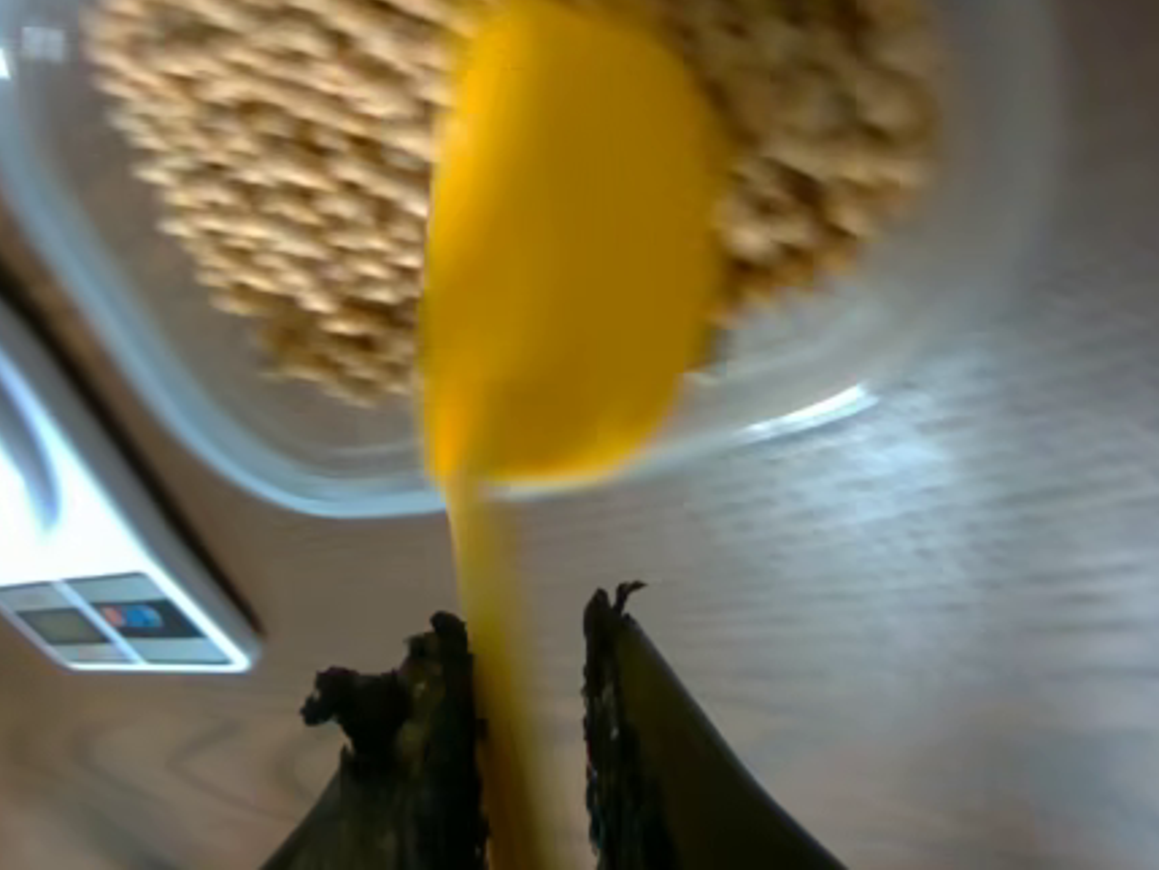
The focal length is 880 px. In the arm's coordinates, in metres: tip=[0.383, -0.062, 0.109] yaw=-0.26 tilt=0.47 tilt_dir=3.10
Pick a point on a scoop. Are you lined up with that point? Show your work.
Scoop: at (549, 101)
Where the gripper would land: (754, 288)
Offset right in the image ≈ -0.020 m
Offset up in the image ≈ 0.051 m
Image right, in the arm's axes = (cos(yaw), sin(yaw)) = (cos(-0.26), sin(-0.26)) = (0.966, -0.257)
Image up, in the arm's axes = (-sin(yaw), cos(yaw)) = (0.257, 0.966)
Move = offset right × image right + offset up × image up = -0.020 × (0.966, -0.257) + 0.051 × (0.257, 0.966) = (-0.006, 0.054) m
New position = tip + move = (0.383, -0.062) + (-0.006, 0.054) = (0.377, -0.008) m
Length of the move = √((-0.006)² + 0.054²) = 0.054 m
Lined up (within 0.02 m)? 0.054 ≥ 0.02, so no
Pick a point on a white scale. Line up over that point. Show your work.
White scale: at (63, 544)
Where the gripper would land: (754, 288)
Offset right in the image ≈ -0.248 m
Offset up in the image ≈ -0.153 m
Image right, in the arm's axes = (cos(yaw), sin(yaw)) = (cos(-0.26), sin(-0.26)) = (0.966, -0.257)
Image up, in the arm's axes = (-sin(yaw), cos(yaw)) = (0.257, 0.966)
Move = offset right × image right + offset up × image up = -0.248 × (0.966, -0.257) + (-0.153) × (0.257, 0.966) = (-0.279, -0.084) m
New position = tip + move = (0.383, -0.062) + (-0.279, -0.084) = (0.104, -0.146) m
Length of the move = √((-0.279)² + (-0.084)²) = 0.291 m
Lined up before moving (within 0.02 m)? 0.291 ≥ 0.02, so no
